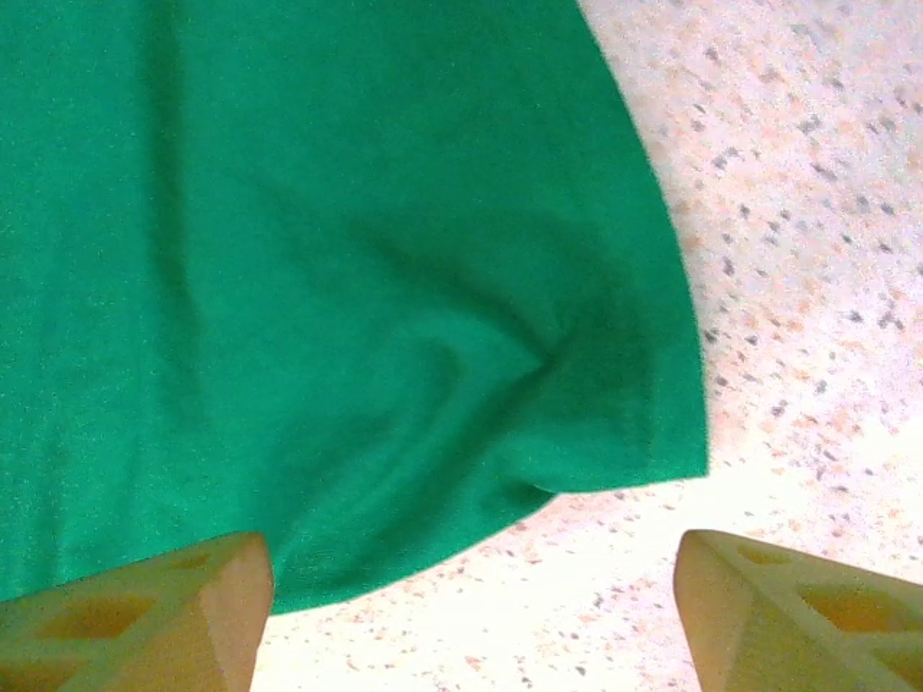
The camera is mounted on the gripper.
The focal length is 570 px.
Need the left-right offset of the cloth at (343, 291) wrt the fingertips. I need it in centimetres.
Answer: 3.6 cm to the left, approximately.
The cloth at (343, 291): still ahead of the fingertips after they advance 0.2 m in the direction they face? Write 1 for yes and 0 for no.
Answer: 0
